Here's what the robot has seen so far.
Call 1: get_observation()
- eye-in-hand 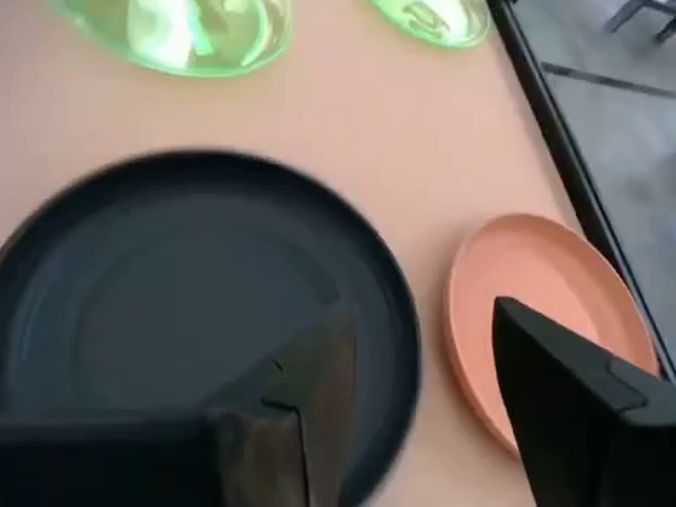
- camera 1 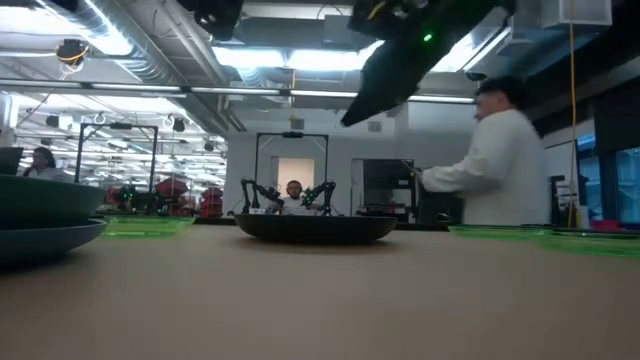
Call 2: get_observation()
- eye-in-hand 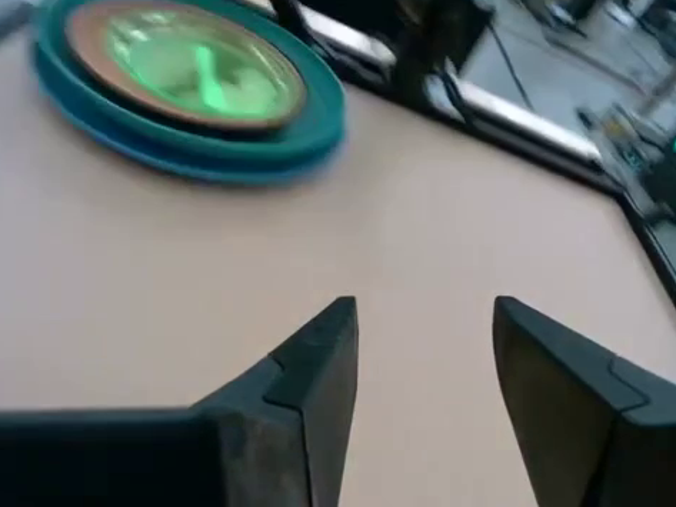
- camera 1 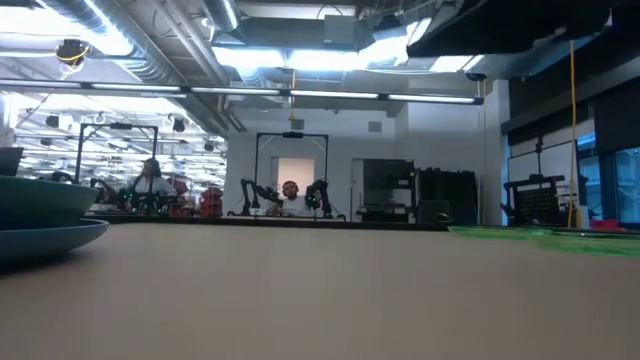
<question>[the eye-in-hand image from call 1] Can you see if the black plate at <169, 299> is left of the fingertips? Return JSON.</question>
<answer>{"value": true}</answer>
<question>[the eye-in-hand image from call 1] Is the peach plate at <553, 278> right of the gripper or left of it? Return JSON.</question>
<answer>{"value": "right"}</answer>
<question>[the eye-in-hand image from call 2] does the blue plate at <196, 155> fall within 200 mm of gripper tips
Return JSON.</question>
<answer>{"value": false}</answer>
